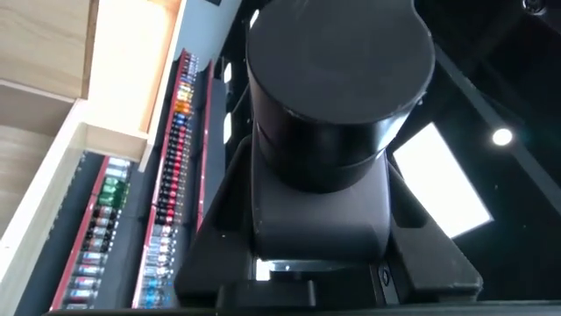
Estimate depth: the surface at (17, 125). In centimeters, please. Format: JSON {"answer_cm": 73.7}
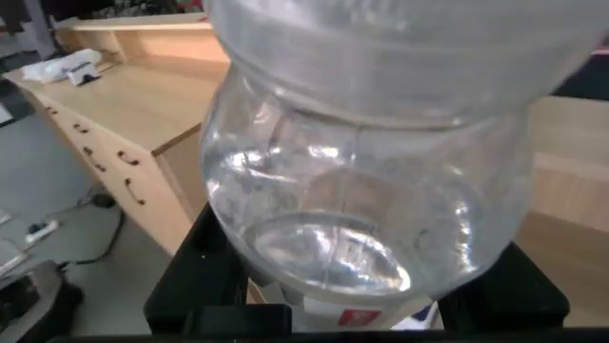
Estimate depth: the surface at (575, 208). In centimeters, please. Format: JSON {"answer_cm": 59.3}
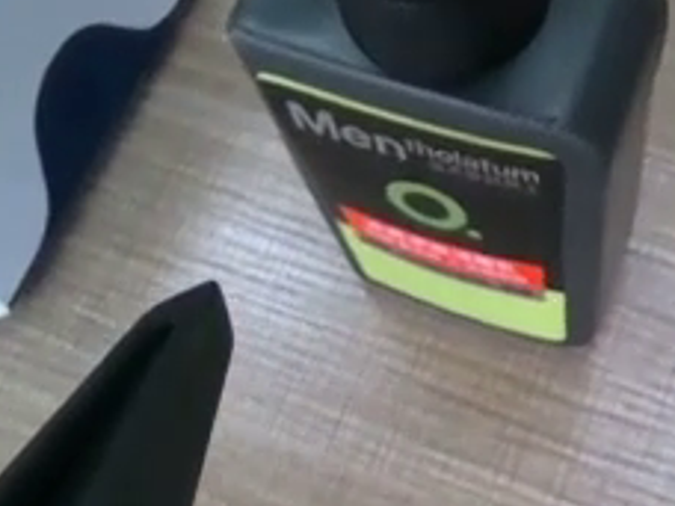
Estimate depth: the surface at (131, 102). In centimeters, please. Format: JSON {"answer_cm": 27.3}
